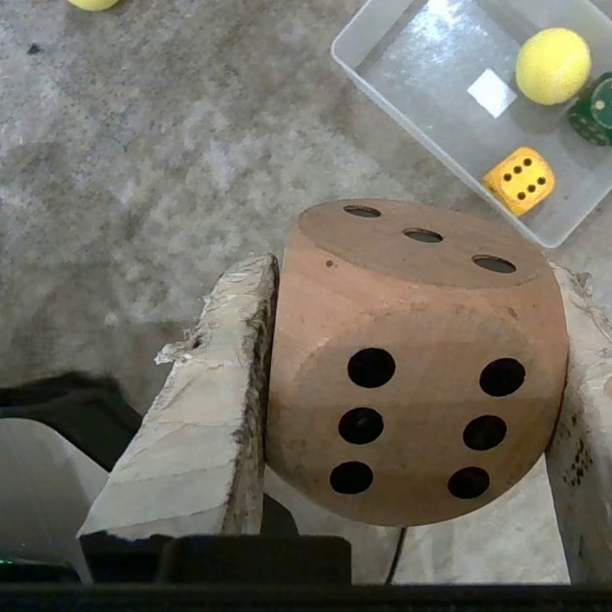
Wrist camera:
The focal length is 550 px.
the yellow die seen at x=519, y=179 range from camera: 50.0 centimetres.
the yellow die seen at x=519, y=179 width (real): 5.5 centimetres.
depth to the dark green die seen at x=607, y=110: 48.9 centimetres.
